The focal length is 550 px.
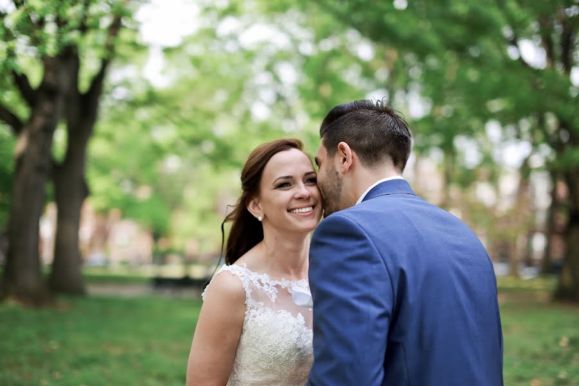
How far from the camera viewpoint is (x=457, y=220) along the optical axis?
7.80 ft

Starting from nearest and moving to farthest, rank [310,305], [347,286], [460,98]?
[347,286]
[310,305]
[460,98]

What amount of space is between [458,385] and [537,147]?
19.8m

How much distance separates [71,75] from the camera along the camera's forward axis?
14992mm

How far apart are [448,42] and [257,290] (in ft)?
43.8

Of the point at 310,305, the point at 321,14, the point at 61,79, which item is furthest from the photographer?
the point at 321,14

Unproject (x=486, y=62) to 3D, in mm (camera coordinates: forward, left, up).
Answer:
(14312, -5157, 3407)

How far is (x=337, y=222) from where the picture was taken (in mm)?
2059

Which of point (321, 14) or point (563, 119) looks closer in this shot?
point (563, 119)

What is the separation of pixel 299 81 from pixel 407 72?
466cm

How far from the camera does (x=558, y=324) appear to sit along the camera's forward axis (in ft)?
41.0

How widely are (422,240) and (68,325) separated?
10853 mm

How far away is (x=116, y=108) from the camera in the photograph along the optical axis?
20234 mm

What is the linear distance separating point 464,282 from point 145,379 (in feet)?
21.5

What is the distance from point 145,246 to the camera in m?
62.6

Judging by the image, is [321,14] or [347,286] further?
[321,14]

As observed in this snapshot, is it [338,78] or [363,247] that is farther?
[338,78]

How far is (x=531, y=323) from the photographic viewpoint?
1288cm

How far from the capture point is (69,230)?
1684 centimetres

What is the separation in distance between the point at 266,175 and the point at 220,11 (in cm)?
1586

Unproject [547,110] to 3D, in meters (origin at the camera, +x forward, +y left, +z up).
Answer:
(13.75, -6.49, 2.08)

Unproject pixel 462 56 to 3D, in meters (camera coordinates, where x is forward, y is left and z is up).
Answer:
(14.91, -4.72, 3.71)

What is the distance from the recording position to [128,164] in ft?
105
